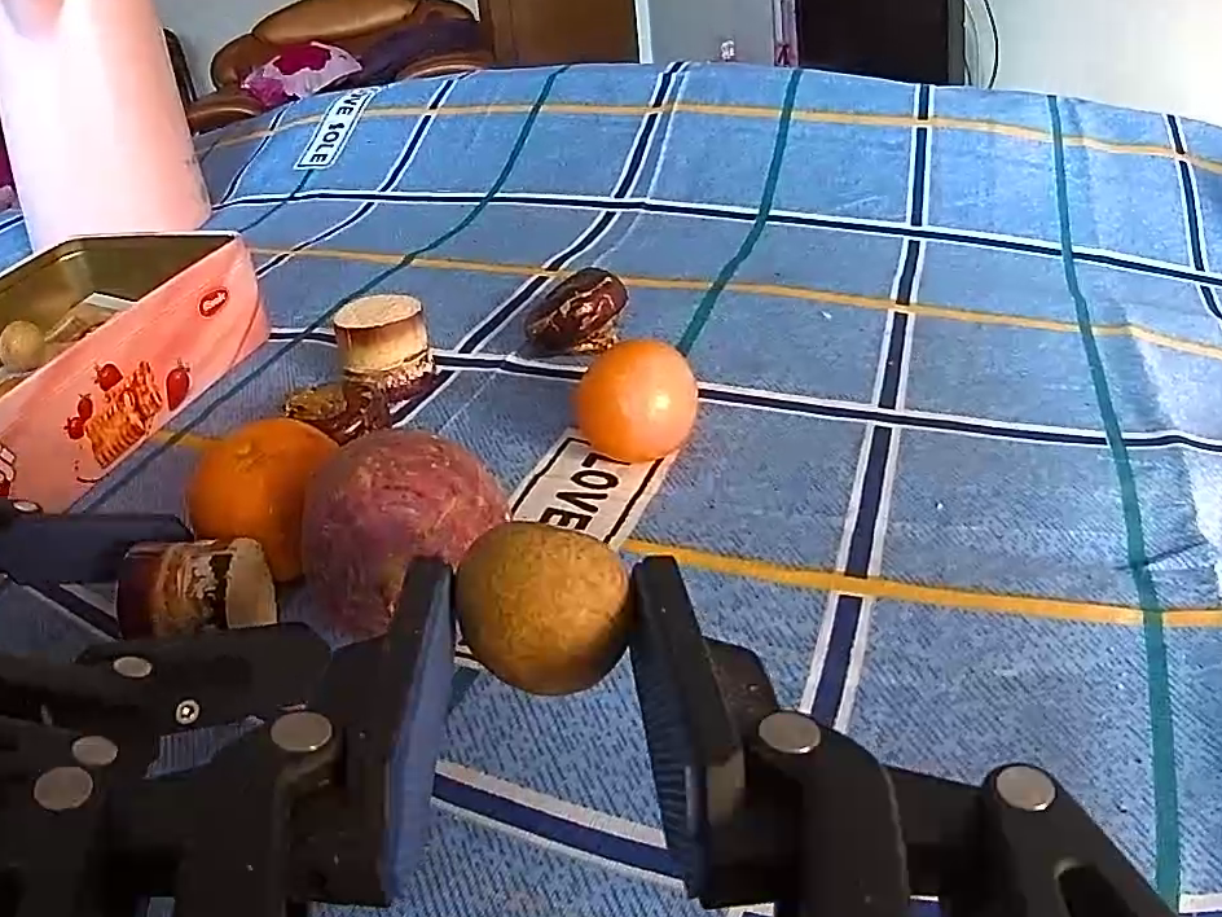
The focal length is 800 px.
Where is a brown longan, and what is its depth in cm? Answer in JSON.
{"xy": [546, 606], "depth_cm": 10.7}
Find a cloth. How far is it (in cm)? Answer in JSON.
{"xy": [980, 494], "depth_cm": 19.4}
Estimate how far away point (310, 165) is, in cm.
52.8
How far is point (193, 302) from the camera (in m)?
0.296
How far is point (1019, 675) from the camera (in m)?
0.143
